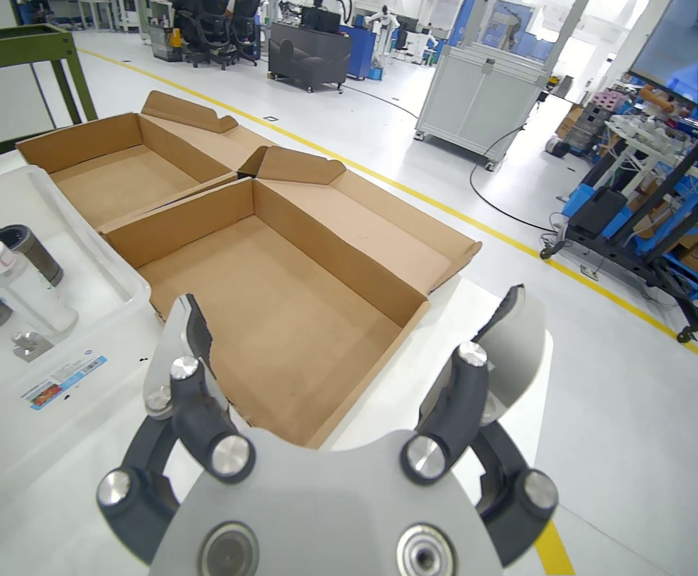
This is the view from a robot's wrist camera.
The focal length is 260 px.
which nearer point (73, 487) vs point (205, 47): Point (73, 487)
point (290, 346)-point (87, 53) closer to camera: Point (290, 346)
depth at point (524, 123): 2.07m
real distance point (590, 85) to point (73, 487): 6.99m
far object point (536, 213) vs point (590, 85): Point (590, 85)
distance point (205, 47) to point (536, 213): 4.53m
Distance (point (524, 123), point (290, 346)): 2.75m
